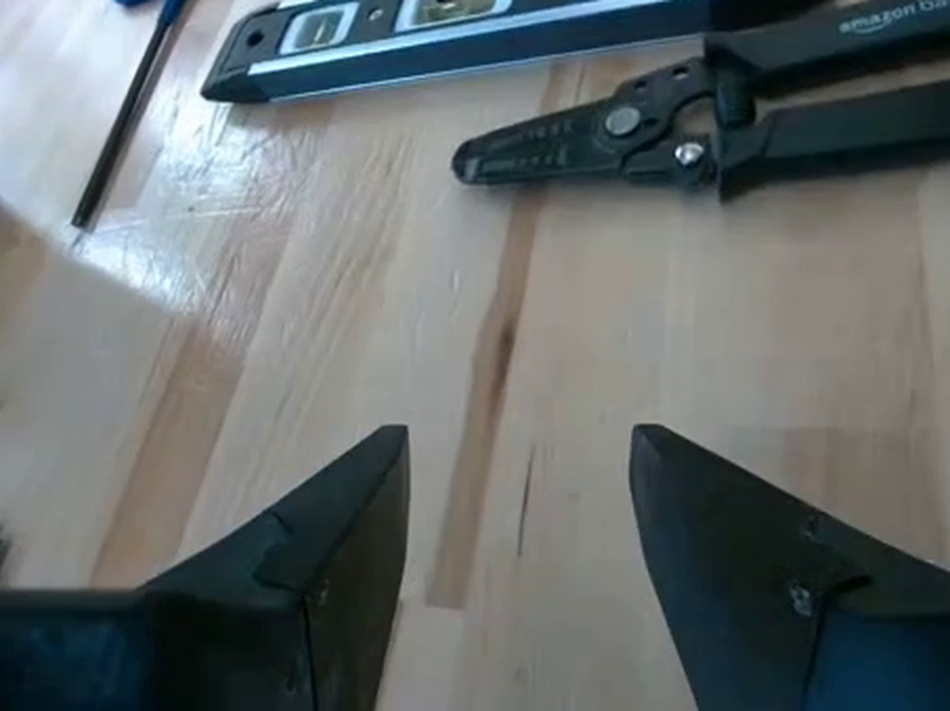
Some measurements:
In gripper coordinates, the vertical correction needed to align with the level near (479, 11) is 3.2 inches up.
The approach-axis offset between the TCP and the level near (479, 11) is 5.9 inches.
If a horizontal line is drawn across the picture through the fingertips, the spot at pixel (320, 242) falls above it.
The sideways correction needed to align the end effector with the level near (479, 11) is 0.3 inches to the left.
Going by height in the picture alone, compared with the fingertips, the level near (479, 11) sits higher.
